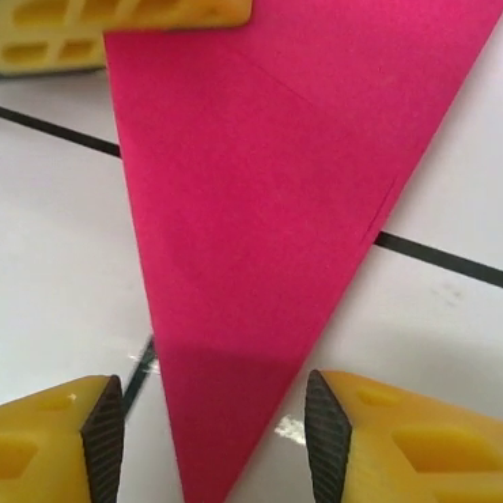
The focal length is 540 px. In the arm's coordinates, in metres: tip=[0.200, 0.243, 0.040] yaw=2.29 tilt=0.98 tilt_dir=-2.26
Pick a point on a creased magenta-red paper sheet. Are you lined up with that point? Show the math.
Creased magenta-red paper sheet: at (275, 136)
Spot straight below the gripper: (245, 420)
Error right in the image ≈ 0.014 m
Error up in the image ≈ 0.060 m
Image right, in the arm's axes = (cos(yaw), sin(yaw)) = (cos(2.29), sin(2.29)) = (-0.659, 0.752)
Image up, in the arm's axes = (-sin(yaw), cos(yaw)) = (-0.752, -0.659)
Move = error right × image right + error up × image up = 0.014 × (-0.659, 0.752) + 0.060 × (-0.752, -0.659) = (-0.054, -0.029) m
Target = tip + move = (0.200, 0.243) + (-0.054, -0.029) = (0.146, 0.214) m
Distance to move = √((-0.054)² + (-0.029)²) = 0.061 m
Lined up (within 0.02 m)? 0.061 ≥ 0.02, so no
